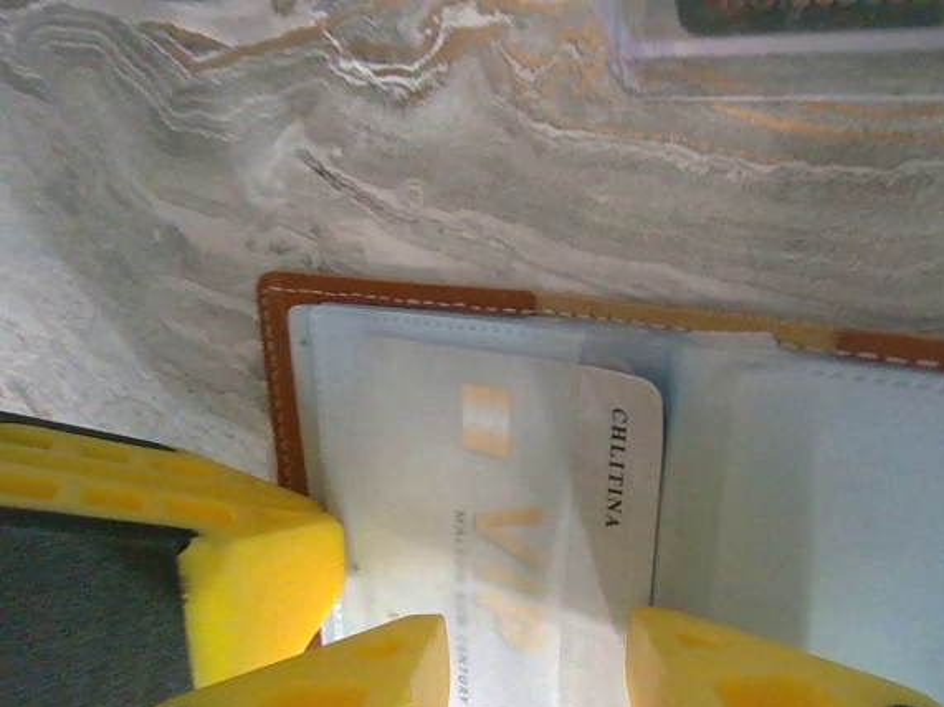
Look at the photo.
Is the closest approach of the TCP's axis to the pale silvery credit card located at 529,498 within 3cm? yes
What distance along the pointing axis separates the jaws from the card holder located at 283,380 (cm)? 4.7cm
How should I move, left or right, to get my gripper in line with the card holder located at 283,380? left
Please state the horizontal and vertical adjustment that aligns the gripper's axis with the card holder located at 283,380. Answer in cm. left by 5.0cm, up by 2.1cm
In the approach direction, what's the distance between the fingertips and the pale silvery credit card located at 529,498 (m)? 0.016m
